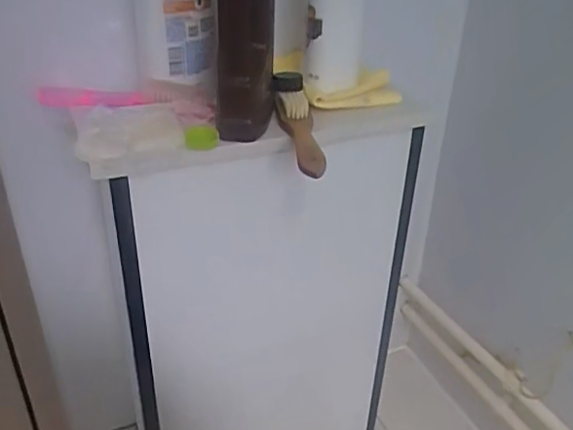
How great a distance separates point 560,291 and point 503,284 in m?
0.096

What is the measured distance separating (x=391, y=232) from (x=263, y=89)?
0.870ft

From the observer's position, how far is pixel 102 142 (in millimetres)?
535

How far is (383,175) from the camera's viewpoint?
0.633 meters

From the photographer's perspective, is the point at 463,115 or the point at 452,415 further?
the point at 452,415

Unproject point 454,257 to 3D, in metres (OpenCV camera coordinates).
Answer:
(0.306, 0.078, 1.023)

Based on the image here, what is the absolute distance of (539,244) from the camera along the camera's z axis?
0.968m

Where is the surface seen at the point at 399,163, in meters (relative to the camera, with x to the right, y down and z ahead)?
(0.127, -0.058, 0.634)

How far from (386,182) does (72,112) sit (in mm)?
354

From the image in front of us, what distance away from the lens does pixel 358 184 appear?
626 millimetres

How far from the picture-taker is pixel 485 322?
1.096 m

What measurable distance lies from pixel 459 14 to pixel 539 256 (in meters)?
0.481

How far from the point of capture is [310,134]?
1.832 feet

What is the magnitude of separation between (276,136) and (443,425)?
0.702 m

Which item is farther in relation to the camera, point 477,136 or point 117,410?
point 117,410

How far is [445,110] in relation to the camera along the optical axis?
32.05 inches

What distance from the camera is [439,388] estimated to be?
3.360 feet

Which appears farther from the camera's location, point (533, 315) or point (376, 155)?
point (533, 315)

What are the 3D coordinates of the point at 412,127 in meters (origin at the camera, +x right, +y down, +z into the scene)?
(0.139, -0.097, 0.618)

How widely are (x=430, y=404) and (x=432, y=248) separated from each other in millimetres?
282

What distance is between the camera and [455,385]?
3.326 feet

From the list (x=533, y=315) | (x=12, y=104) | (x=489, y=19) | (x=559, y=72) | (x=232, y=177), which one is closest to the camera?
(x=232, y=177)

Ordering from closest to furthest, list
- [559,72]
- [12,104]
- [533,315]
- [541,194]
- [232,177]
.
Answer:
[232,177] → [12,104] → [559,72] → [541,194] → [533,315]
